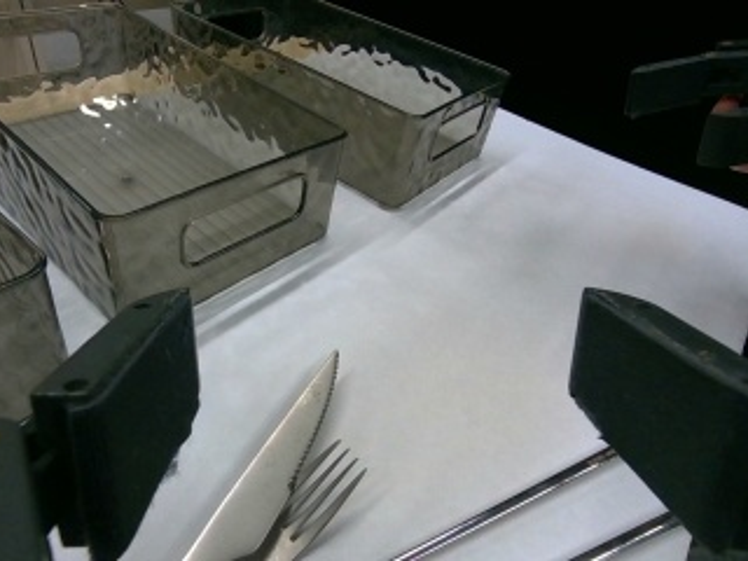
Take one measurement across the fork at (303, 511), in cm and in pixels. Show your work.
Physical span ~ 1.8 cm
Edges: (288, 500), (324, 526)
Span in pixels = sqrt((324 - 288)**2 + (526 - 500)**2) = 44 px
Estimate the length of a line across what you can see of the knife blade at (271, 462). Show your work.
Physical span ~ 1.8 cm
Edges: (258, 453), (294, 478)
Span in pixels = sqrt((294 - 258)**2 + (478 - 453)**2) = 44 px
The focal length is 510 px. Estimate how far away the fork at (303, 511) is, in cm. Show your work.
Depth = focal length * physical span / span in pixels = 510 * 1.8 / 44 = 20.9 cm
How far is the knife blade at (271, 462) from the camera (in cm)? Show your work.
Depth = focal length * physical span / span in pixels = 510 * 1.8 / 44 = 20.9 cm
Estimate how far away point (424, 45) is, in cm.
46.4
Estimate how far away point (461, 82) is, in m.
0.457
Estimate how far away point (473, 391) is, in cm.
26.8
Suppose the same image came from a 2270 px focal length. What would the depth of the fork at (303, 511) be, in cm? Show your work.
Depth = focal length * physical span / span in pixels = 2270 * 1.8 / 44 = 92.9 cm
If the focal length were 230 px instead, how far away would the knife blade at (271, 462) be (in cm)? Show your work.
Depth = focal length * physical span / span in pixels = 230 * 1.8 / 44 = 9.4 cm
